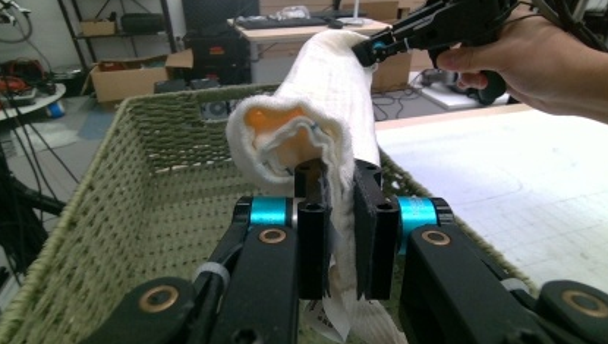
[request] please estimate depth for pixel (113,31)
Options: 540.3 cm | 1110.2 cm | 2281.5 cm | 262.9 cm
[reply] 262.9 cm
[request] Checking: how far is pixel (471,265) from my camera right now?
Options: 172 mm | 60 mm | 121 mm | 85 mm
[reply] 60 mm
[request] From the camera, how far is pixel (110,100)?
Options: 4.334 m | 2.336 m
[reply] 2.336 m
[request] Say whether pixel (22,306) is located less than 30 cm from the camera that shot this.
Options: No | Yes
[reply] Yes
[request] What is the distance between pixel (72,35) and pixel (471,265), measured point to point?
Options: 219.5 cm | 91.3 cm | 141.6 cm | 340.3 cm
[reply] 340.3 cm
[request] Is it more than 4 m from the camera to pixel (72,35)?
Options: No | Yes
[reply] No
